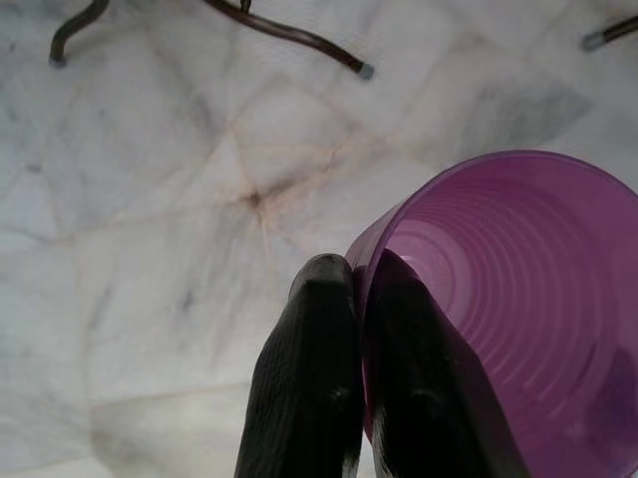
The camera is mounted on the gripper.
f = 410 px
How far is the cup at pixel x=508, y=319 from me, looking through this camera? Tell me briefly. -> Its depth is about 13.6 cm.
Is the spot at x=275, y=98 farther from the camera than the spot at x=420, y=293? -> yes
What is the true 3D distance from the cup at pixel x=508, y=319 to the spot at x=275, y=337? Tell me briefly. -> I get 10.1 cm.
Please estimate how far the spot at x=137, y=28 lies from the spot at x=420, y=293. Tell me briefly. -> About 99.9 cm.
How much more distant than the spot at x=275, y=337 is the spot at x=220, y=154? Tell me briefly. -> Just about 71.5 cm.
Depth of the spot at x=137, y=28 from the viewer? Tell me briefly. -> Depth: 85.7 cm.
